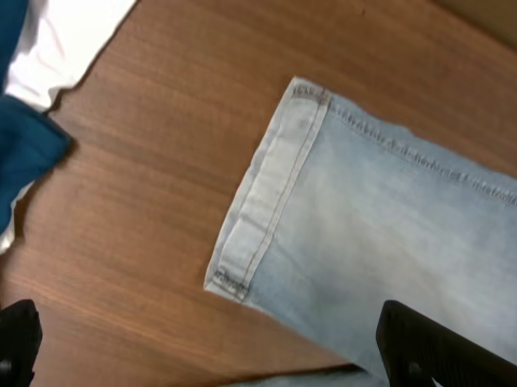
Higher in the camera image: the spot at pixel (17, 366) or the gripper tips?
the gripper tips

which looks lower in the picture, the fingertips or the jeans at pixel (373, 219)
the fingertips

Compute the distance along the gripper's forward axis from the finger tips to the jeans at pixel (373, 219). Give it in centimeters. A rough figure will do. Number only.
21

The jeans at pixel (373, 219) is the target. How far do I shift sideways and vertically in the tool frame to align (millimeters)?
right by 148 / down by 90

